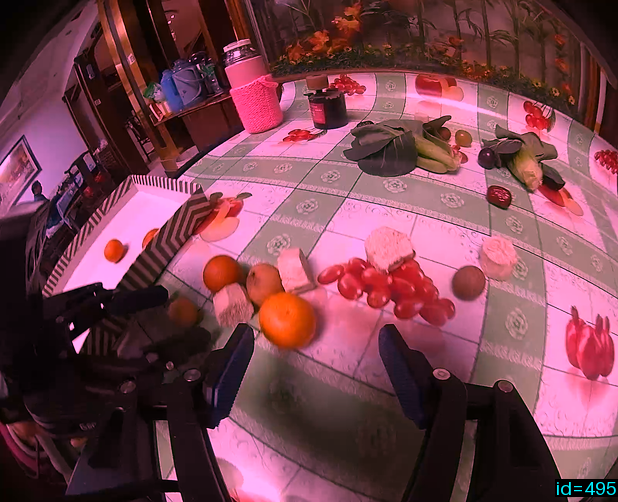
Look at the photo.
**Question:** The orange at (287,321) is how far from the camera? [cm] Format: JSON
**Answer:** {"answer_cm": 12.3}

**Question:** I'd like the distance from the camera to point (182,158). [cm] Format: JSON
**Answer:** {"answer_cm": 161.9}

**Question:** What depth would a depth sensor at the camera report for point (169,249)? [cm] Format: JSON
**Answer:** {"answer_cm": 20.7}

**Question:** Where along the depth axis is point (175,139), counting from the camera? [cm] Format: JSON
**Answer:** {"answer_cm": 157.0}

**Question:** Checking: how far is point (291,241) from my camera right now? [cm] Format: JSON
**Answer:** {"answer_cm": 19.4}

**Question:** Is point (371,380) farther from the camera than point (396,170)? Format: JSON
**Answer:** {"answer": false}

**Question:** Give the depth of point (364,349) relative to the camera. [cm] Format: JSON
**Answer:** {"answer_cm": 13.2}

